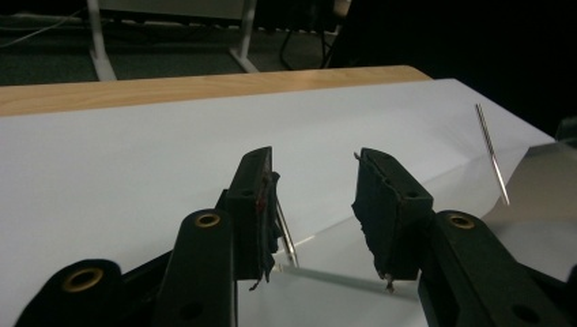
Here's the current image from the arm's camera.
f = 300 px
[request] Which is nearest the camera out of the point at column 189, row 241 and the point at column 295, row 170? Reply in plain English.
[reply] The point at column 189, row 241 is closest.
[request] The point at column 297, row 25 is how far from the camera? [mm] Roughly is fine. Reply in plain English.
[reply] It's roughly 1739 mm from the lens.
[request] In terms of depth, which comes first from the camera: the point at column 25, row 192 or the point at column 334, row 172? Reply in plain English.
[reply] The closer one is the point at column 25, row 192.
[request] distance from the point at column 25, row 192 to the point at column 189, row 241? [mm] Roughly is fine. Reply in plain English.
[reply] Somewhere around 182 mm.
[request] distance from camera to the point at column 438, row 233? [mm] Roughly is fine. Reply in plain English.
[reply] Approximately 67 mm.
